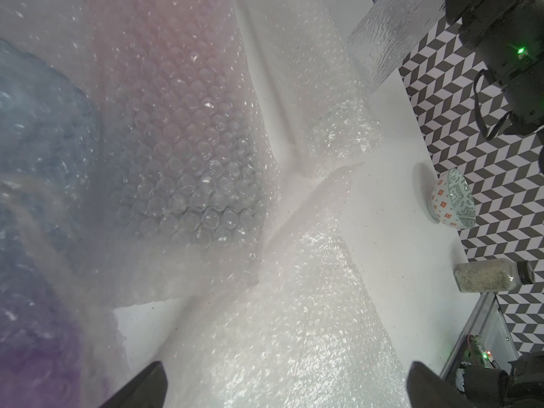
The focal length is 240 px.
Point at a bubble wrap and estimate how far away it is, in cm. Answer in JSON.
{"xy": [335, 130], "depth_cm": 26.7}
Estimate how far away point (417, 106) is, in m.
0.635
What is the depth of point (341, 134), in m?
0.268
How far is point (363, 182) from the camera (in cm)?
40.8
